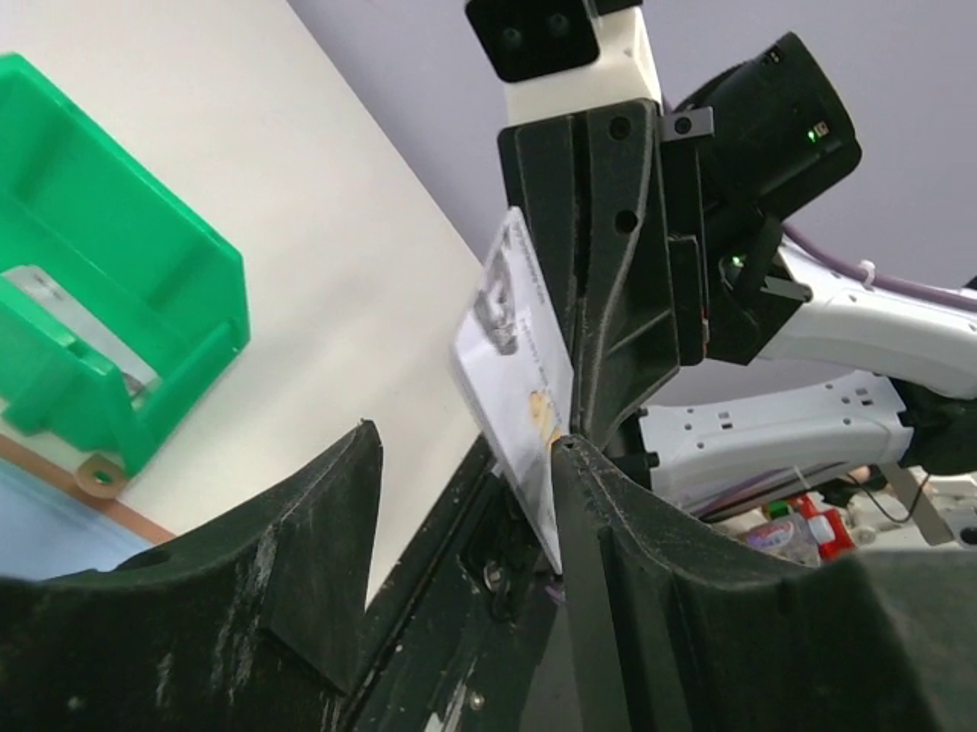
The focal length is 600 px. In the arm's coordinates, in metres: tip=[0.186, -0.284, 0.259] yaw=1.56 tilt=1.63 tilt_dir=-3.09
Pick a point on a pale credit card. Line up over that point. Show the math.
Pale credit card: at (513, 369)
Where the gripper would land: (467, 448)
Offset right in the image: about -0.009 m, after correcting for the viewing angle (in raw pixels, the point is right of the landing spot)
Offset up in the image: about 0.005 m
Image right, in the arm's axes = (cos(yaw), sin(yaw)) = (cos(1.56), sin(1.56)) = (0.011, 1.000)
Image up, in the arm's axes = (-sin(yaw), cos(yaw)) = (-1.000, 0.011)
Move = offset right * image right + offset up * image up = -0.009 * (0.011, 1.000) + 0.005 * (-1.000, 0.011) = (-0.005, -0.009) m
New position = tip + move = (0.186, -0.284) + (-0.005, -0.009) = (0.181, -0.293) m
Length of the move = sqrt((-0.005)^2 + (-0.009)^2) = 0.010 m
Lined up before the move (within 0.02 m)? 0.010 < 0.02, so yes
